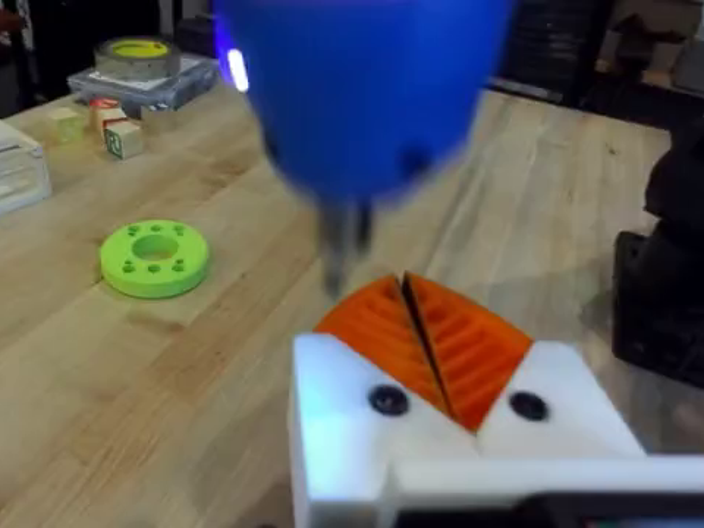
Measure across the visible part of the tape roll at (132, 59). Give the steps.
Real size ≈ 10.9 cm
Edge pixels: (96, 59), (179, 59)
Apparent size = 179 − 96 = 83 px
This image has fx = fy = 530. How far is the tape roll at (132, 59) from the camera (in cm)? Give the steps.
Depth = focal length × real size / apparent size = 530 × 10.9 / 83 = 69.6 cm
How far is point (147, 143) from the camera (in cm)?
63.8
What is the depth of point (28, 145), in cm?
49.7
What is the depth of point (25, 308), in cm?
40.0
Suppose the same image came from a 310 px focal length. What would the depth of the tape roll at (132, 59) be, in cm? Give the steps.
Depth = focal length × real size / apparent size = 310 × 10.9 / 83 = 40.7 cm
